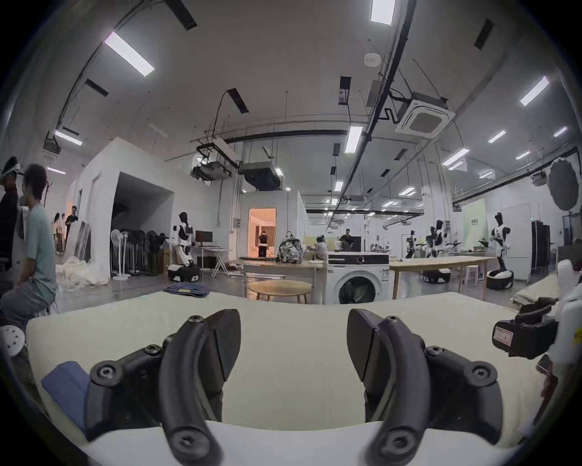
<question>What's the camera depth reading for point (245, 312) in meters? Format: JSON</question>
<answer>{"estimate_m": 0.78}</answer>
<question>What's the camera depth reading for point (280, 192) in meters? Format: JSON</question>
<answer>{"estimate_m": 6.69}</answer>
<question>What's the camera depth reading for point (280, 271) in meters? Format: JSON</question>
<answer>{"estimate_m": 1.61}</answer>
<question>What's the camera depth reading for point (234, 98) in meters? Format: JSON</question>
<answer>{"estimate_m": 4.06}</answer>
